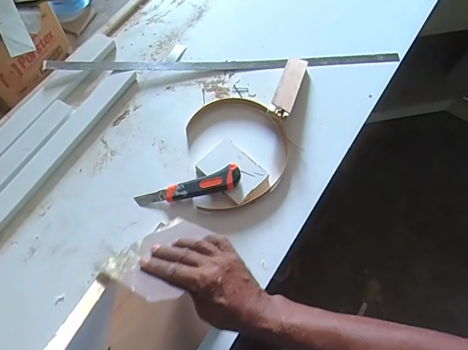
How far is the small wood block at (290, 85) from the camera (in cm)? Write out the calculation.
Edges: (299, 59), (277, 116)
Actual span across the view ≈ 11.8 cm
Span in pixels = √((299 − 277)² + (116 − 59)²) = 61 px
Focal length ≈ 370 px
Distance = focal length × actual span ÷ span in pixels = 370 × 11.8 ÷ 61 = 71.6 cm
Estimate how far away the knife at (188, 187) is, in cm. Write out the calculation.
Edges: (139, 205), (240, 171)
Actual span across the view ≈ 18.6 cm
Span in pixels = √((240 − 139)² + (205 − 171)²) = 107 px
Distance = focal length × actual span ÷ span in pixels = 370 × 18.6 ÷ 107 = 64.3 cm
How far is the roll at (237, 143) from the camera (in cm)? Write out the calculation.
Edges: (234, 97), (234, 208)
Actual span across the view ≈ 20.4 cm
Span in pixels = 208 − 97 = 111 px
Distance = focal length × actual span ÷ span in pixels = 370 × 20.4 ÷ 111 = 68.0 cm
